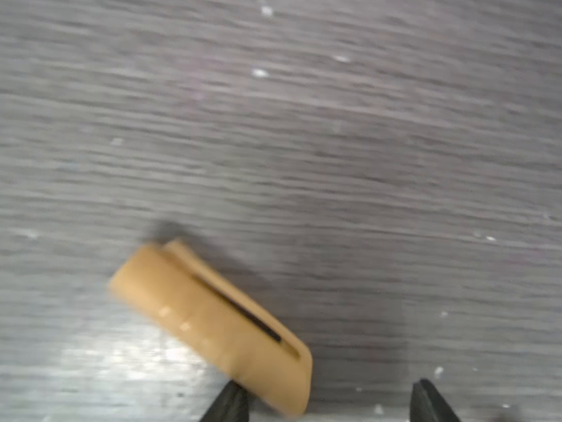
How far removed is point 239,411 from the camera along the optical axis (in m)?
0.089

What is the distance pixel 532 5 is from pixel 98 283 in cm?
13.7

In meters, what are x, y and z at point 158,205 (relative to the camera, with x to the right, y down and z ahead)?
(-0.031, -0.002, 0.096)

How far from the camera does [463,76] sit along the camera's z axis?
3.39 inches

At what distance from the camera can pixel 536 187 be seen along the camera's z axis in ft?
0.295

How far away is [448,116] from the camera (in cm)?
8.8

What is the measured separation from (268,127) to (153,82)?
3.0cm

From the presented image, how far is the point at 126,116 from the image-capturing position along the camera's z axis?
92mm

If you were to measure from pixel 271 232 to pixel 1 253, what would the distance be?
0.069 m

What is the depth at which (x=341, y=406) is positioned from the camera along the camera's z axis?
103 mm

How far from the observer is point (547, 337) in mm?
97

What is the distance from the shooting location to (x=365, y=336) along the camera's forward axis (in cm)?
9.9

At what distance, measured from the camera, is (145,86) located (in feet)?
0.299

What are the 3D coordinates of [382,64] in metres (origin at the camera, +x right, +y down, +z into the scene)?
(0.027, -0.037, 0.087)

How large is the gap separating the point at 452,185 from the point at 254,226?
5.7cm

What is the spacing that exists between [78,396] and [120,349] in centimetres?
1.7

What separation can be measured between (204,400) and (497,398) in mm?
91

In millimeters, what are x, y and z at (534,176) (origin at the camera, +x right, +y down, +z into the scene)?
(74, -9, 89)
